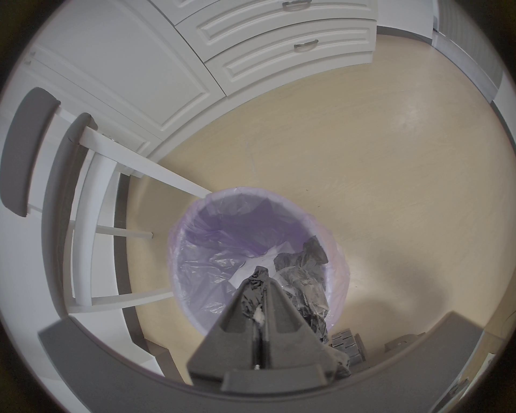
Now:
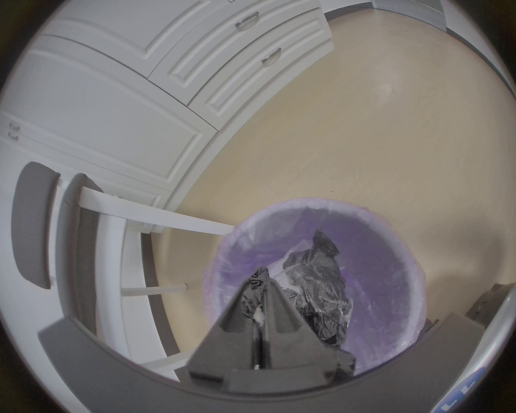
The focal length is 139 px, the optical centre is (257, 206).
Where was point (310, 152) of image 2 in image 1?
[302, 149]
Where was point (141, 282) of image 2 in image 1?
[110, 221]
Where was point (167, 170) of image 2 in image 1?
[164, 119]
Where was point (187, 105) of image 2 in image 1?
[204, 62]
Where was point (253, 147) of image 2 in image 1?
[254, 124]
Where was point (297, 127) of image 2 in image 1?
[300, 121]
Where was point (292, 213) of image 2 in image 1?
[255, 198]
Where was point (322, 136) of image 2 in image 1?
[319, 139]
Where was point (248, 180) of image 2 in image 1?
[237, 153]
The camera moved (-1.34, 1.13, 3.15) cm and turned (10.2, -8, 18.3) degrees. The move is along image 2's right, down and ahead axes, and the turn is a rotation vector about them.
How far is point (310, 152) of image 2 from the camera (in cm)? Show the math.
In image 1: (302, 149)
Lens distortion: small
Without the rotation = (302, 149) rotated by (-10.2, 8, -18.3) degrees = (304, 160)
Parallax in y = 160 - 152 = 8 px, too small to triangulate
Estimated depth ~ 40.3 cm
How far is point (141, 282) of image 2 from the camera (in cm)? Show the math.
In image 1: (110, 221)
Lens distortion: too large to triangulate
Estimated depth ~ 68.1 cm
